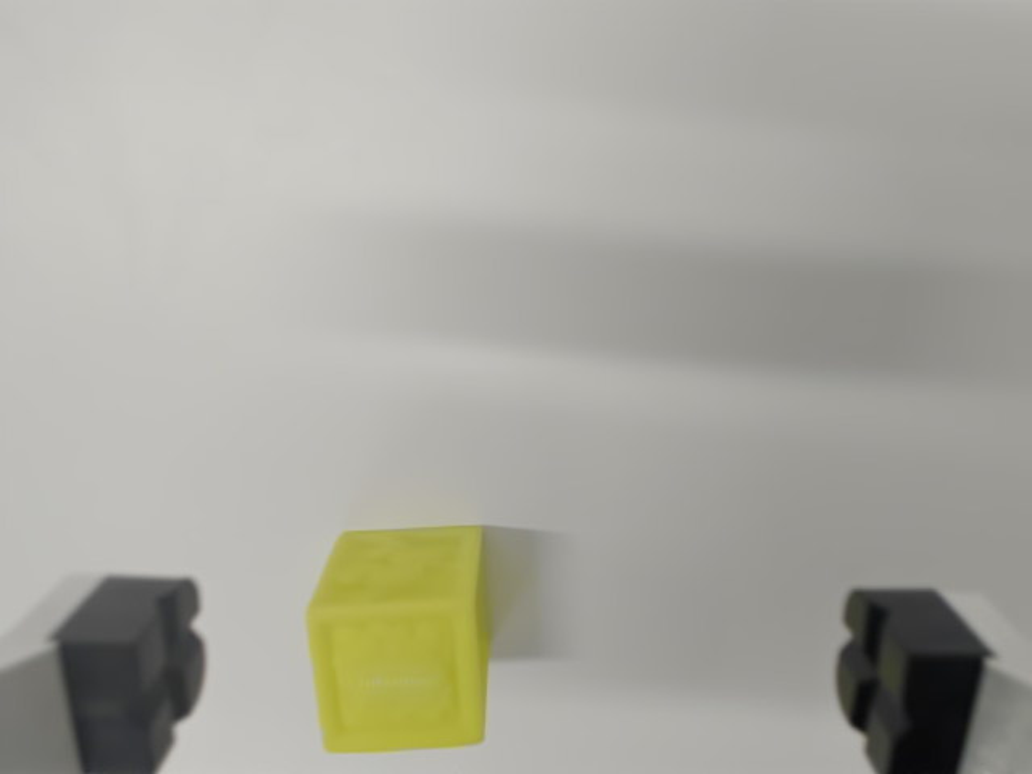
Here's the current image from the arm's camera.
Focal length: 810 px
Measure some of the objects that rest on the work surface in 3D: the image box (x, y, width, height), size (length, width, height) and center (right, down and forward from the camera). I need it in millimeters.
1. yellow cube: [308, 527, 181, 224], [59, 57, 51], [-38, 88, 297] mm

